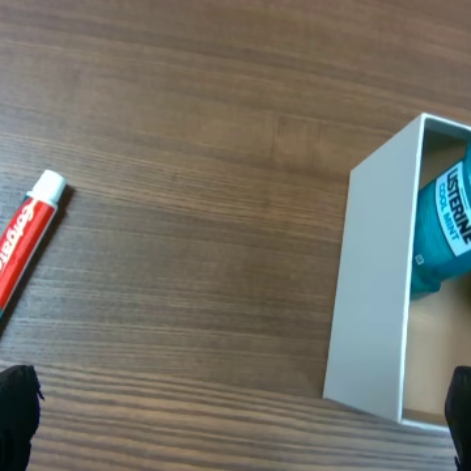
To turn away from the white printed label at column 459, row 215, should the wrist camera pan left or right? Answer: left
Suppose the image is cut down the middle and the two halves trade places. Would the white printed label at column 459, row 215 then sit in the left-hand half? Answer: yes
